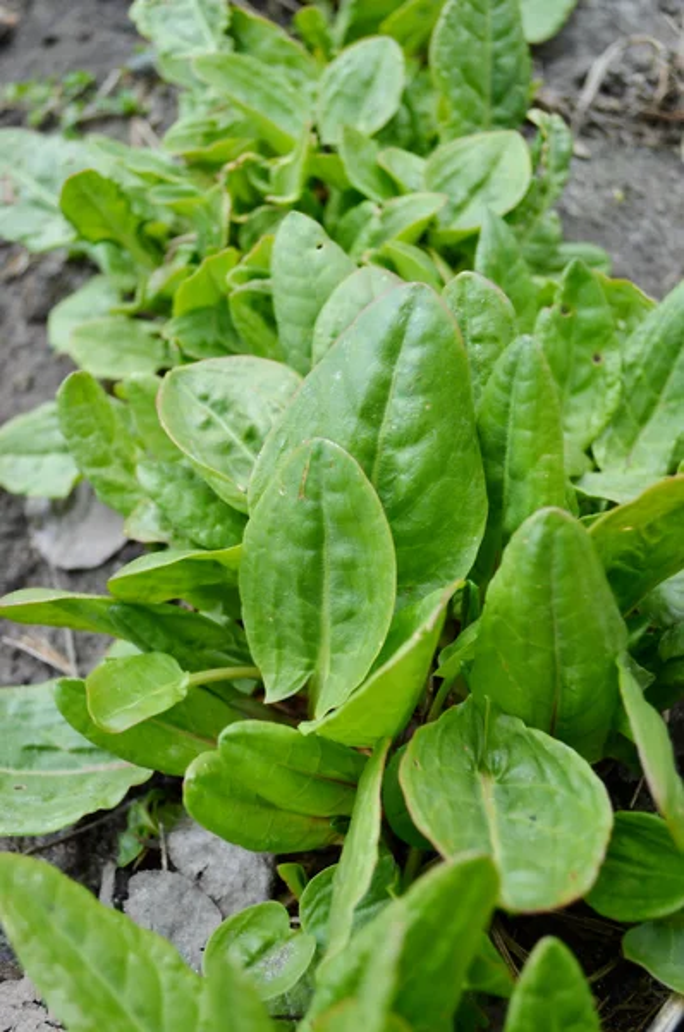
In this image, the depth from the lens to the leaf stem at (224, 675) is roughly 468 millimeters.
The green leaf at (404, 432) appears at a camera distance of 416 millimeters.
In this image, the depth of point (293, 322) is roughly 499 millimeters.
